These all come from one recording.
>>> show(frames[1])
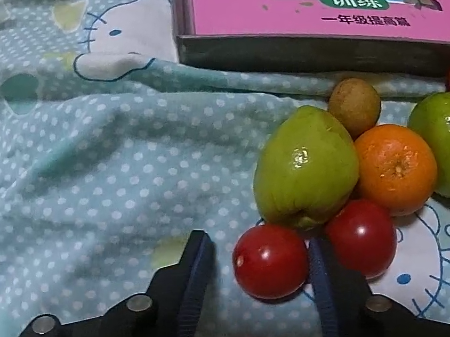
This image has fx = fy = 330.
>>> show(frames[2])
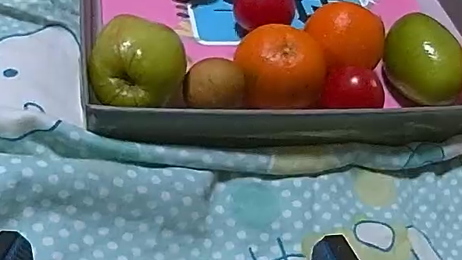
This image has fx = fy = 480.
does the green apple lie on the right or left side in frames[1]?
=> right
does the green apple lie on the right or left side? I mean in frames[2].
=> left
